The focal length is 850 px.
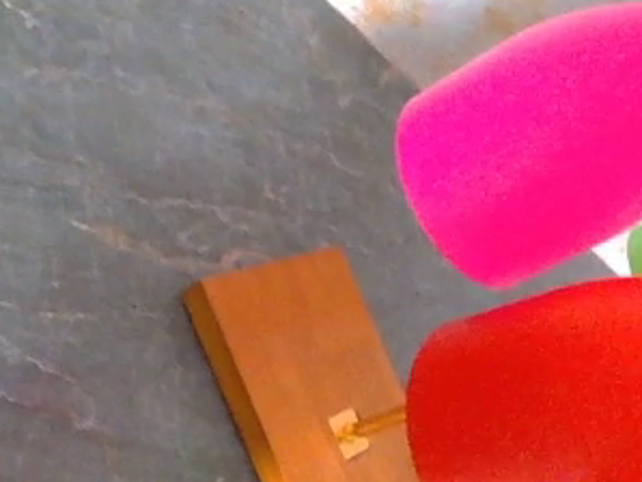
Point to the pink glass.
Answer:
[571,132]

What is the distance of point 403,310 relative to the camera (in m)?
0.585

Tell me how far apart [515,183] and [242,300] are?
20.1cm

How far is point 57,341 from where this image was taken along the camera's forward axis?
38.4 cm

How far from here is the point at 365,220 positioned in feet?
1.958

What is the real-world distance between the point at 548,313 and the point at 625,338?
25 mm

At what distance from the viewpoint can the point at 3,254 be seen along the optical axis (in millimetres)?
384

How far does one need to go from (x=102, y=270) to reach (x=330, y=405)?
0.473 feet

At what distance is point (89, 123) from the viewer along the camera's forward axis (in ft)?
1.491

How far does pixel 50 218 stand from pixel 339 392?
0.181 m

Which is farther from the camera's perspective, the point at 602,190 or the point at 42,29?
the point at 42,29

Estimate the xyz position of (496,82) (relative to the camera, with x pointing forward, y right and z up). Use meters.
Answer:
(0.291, 0.058, 0.052)

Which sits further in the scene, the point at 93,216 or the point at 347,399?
the point at 347,399

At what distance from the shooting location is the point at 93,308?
0.406 m

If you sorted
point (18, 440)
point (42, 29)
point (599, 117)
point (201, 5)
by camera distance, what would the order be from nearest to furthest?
point (599, 117)
point (18, 440)
point (42, 29)
point (201, 5)

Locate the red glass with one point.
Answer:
(615,414)

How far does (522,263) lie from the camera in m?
0.306

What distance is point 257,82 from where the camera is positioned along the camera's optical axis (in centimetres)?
57.4

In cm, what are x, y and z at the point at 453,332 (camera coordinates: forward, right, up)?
(26.0, 4.1, -2.8)
